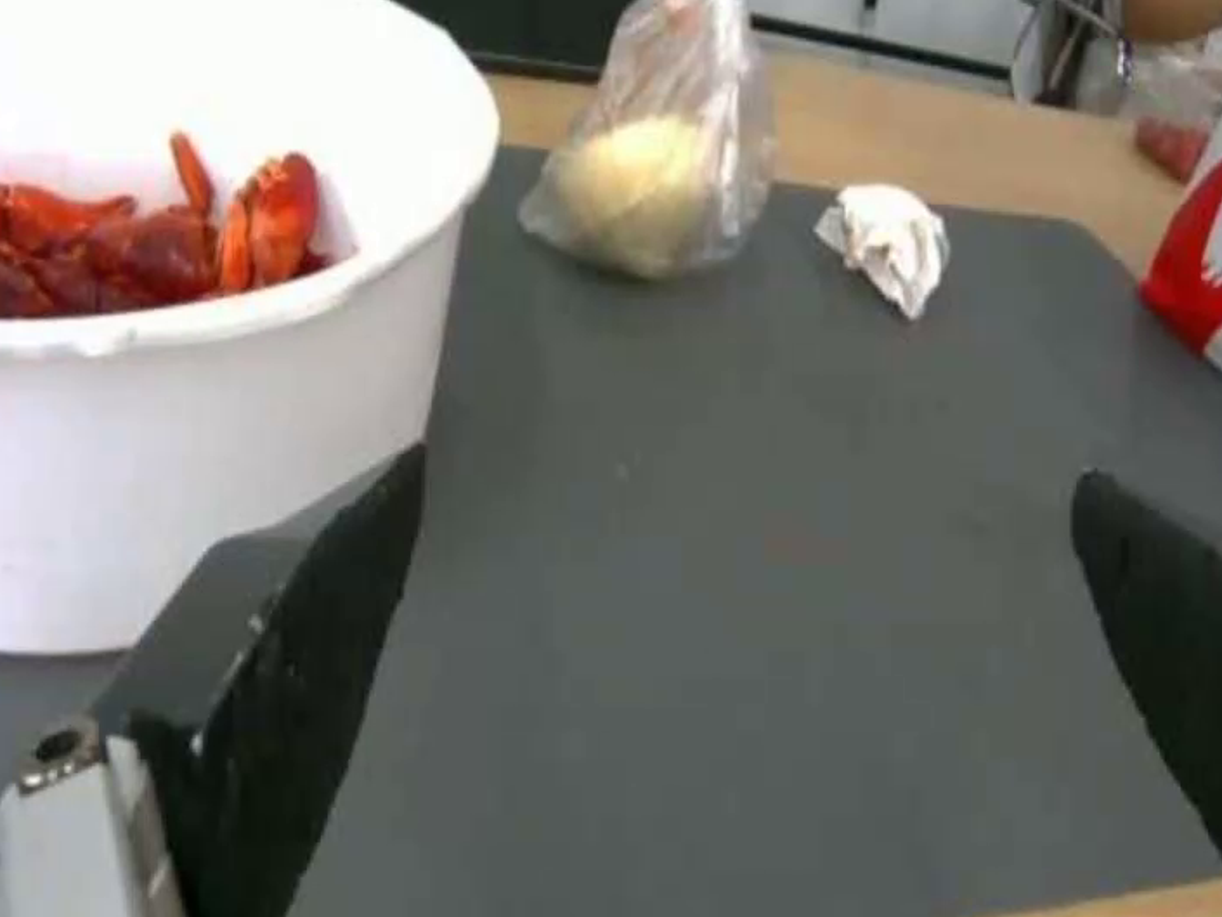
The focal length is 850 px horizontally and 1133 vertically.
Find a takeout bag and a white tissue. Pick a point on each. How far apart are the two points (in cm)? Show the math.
Takeout bag: pixel (656, 186), depth ≈ 38.1 cm
White tissue: pixel (886, 233), depth ≈ 44.0 cm
Difference across the image ≈ 11.9 cm
Depth difference = 44.0 − 38.1 = 5.9 cm
Total distance = √(difference across the image² + depth difference²) = √(11.9² + 5.9²) = 13.3 cm
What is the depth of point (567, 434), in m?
0.34
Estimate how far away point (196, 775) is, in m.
0.08
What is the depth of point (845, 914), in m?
0.23
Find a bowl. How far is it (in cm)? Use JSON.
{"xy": [49, 467], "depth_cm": 17.7}
